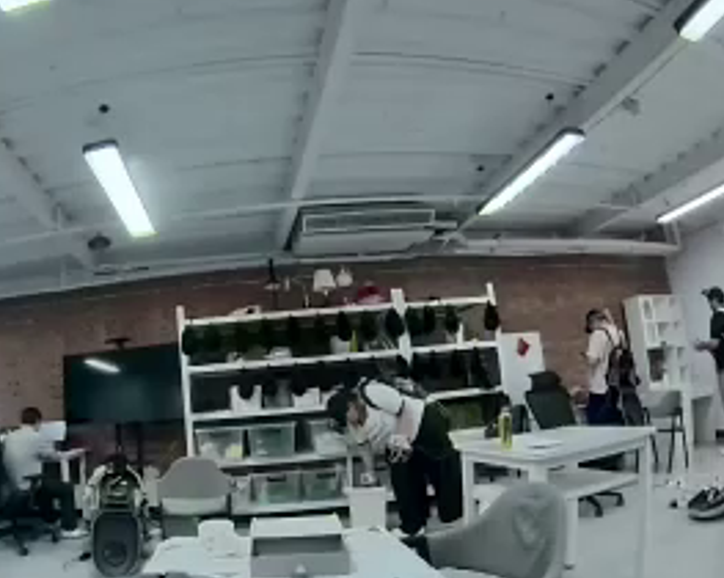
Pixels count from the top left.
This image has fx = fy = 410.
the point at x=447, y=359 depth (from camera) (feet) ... 13.6
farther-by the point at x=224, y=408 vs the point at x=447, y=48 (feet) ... 3.0
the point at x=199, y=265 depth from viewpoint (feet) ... 13.7
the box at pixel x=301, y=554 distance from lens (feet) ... 2.9
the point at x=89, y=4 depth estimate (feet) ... 4.9
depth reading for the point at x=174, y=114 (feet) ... 8.0
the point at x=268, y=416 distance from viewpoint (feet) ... 11.6
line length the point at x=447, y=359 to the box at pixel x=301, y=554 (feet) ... 11.0
